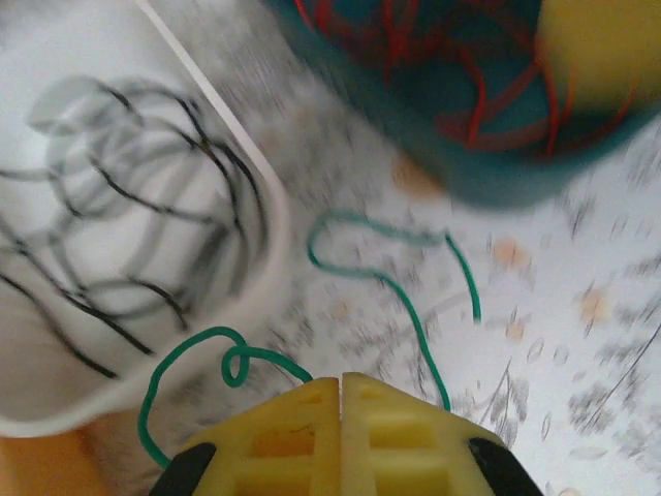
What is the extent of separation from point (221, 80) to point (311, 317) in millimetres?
192

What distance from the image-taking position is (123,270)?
0.251 metres

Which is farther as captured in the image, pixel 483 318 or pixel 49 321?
pixel 49 321

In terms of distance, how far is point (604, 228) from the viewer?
20.7 cm

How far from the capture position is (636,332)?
188 millimetres

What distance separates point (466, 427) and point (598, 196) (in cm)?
19.7

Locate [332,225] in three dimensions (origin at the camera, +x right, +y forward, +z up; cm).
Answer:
(-0.1, 23.7, 1.3)

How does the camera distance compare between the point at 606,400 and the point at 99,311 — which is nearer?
the point at 606,400

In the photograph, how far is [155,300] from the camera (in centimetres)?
23.9

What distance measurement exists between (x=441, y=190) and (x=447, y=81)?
7.6 cm

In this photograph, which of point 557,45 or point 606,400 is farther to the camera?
point 557,45

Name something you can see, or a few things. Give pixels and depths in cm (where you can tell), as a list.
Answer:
- bench (579, 342): 19.1 cm
- red cables (478, 92)
- green cable (384, 279)

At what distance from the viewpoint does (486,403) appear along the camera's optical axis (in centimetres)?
19.0

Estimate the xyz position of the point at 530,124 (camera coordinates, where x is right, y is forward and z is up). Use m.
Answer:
(0.114, 0.232, 0.072)

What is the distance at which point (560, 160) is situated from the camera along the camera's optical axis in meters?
0.220

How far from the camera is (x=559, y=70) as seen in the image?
0.233 m

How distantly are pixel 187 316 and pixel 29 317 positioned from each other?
0.270 ft

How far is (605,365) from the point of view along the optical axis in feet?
0.609
